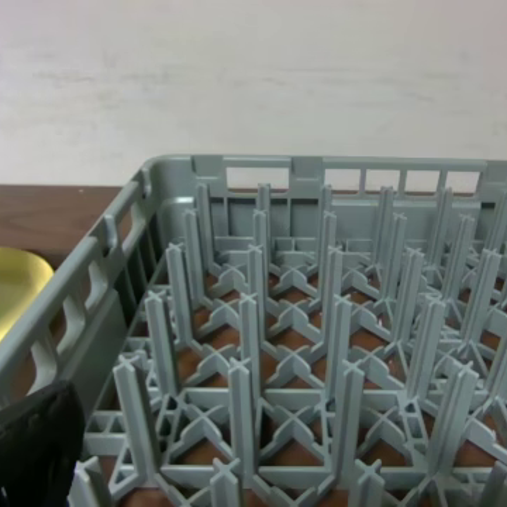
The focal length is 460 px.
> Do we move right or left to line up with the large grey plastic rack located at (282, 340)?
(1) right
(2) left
(2) left
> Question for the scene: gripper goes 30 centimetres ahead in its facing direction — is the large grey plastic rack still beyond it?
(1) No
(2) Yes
(1) No
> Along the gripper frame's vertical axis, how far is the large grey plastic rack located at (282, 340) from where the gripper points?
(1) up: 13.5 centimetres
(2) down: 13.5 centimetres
(2) down: 13.5 centimetres
